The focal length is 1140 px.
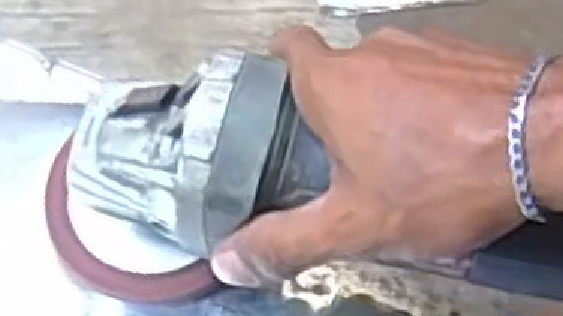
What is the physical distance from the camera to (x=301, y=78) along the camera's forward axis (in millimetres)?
410

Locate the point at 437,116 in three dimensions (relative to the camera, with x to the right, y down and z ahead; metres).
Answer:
(0.052, -0.014, 0.375)

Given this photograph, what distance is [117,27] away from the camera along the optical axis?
0.955 metres

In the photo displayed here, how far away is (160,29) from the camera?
3.133 ft

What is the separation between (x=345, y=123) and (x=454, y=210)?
48 mm

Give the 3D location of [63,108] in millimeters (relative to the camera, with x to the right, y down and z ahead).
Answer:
(-107, -24, 566)

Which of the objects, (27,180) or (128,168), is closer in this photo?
(128,168)

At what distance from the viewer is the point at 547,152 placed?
35.4 cm

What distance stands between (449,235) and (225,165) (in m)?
0.085

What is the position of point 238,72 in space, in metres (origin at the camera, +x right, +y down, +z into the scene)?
(-0.016, -0.032, 0.426)

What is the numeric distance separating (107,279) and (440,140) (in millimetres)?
178

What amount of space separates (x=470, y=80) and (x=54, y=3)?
63.8 cm

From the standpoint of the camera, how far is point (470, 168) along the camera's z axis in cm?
36.6

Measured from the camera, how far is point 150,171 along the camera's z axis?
434 millimetres

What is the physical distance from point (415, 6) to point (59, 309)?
532 millimetres

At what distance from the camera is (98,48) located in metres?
0.950

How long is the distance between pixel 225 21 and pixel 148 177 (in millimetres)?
538

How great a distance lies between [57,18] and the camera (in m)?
0.957

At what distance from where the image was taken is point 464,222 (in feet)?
1.218
